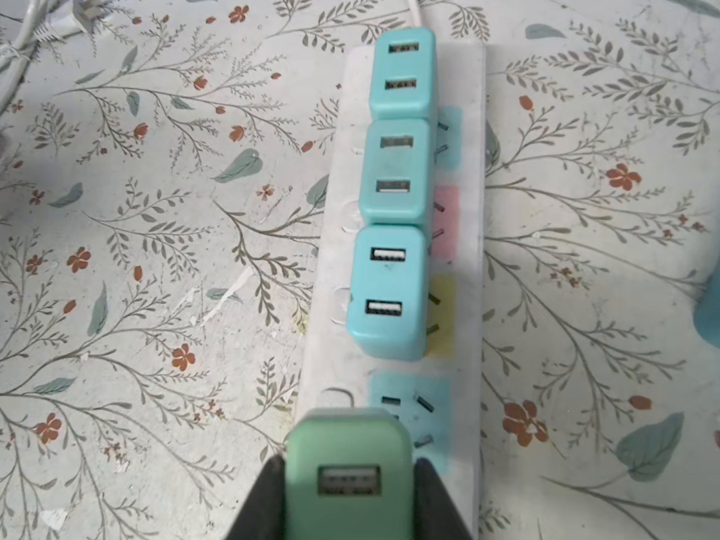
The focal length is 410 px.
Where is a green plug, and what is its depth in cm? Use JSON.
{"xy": [347, 534], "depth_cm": 7.5}
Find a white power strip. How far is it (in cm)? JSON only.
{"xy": [332, 283], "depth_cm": 19.3}
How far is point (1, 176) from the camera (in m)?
0.31
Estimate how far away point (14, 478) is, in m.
0.23
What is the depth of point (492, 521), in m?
0.17
